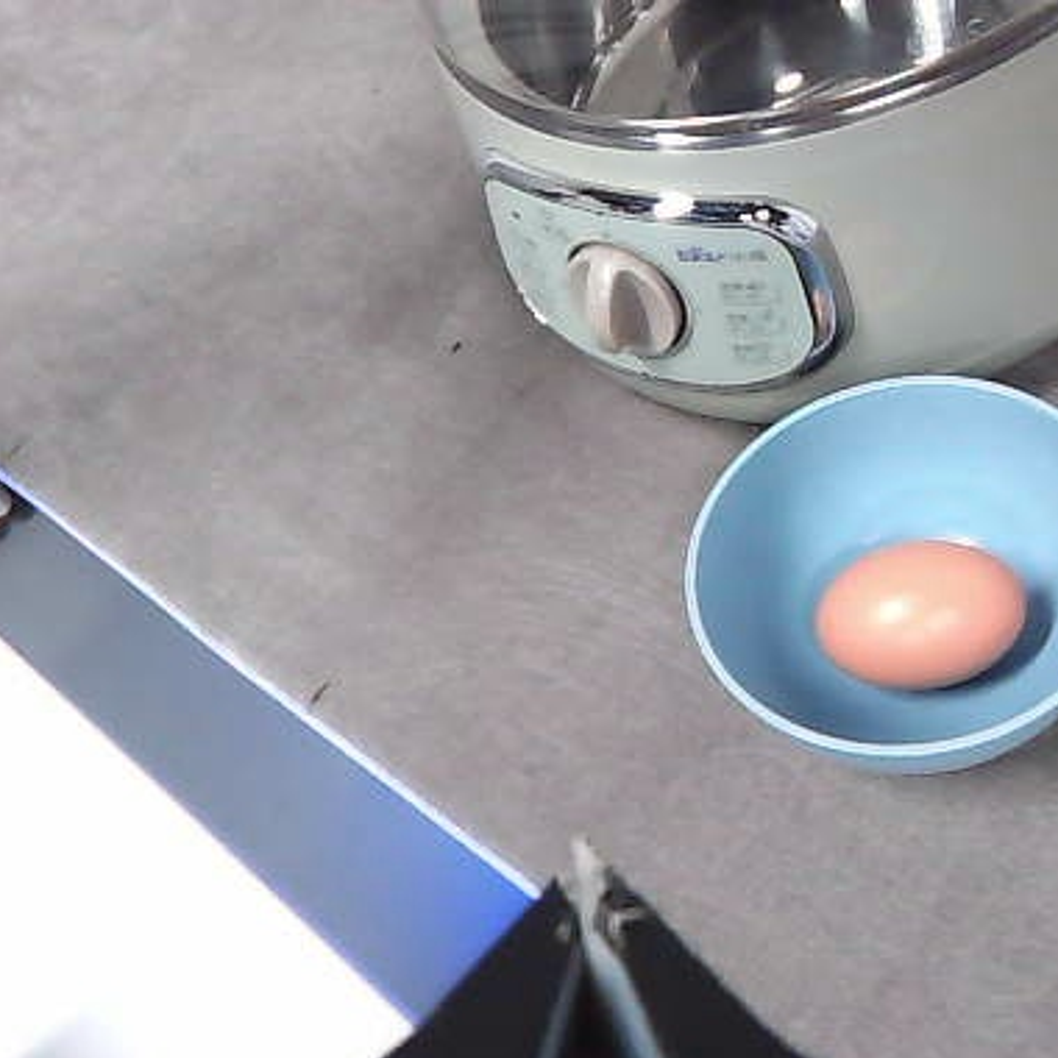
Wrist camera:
Input: From this photo, how wide is the egg? Use inches. Answer in JSON.
Output: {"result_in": 2.3}
Input: Camera distance of the lid? Use inches. Answer in JSON.
Output: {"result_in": 17.3}
Input: How much distance separates the camera from the egg? Use inches. Answer in JSON.
Output: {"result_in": 14.0}
